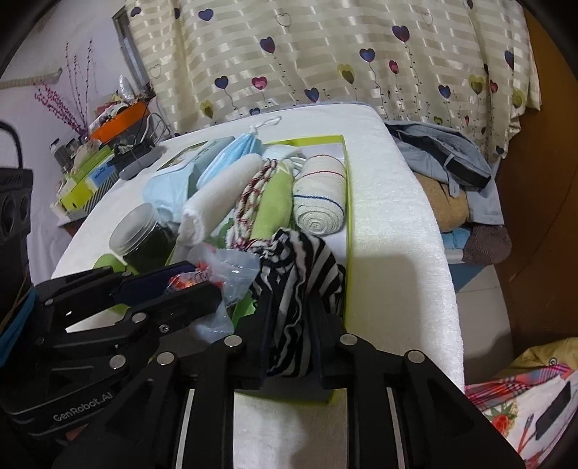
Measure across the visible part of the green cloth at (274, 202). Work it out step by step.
Real span ~ 2.4 cm
Edges: (261, 198), (292, 207)
Span in pixels = sqrt((292 - 261)**2 + (207 - 198)**2) = 32 px
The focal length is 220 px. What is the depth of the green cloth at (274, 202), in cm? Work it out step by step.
Distance = focal length * real span / span in pixels = 220 * 2.4 / 32 = 16.5 cm
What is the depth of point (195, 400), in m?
0.049
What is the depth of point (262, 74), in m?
0.568
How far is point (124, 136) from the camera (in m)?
0.677
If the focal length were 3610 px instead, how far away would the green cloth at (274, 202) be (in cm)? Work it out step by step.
Distance = focal length * real span / span in pixels = 3610 * 2.4 / 32 = 270.8 cm
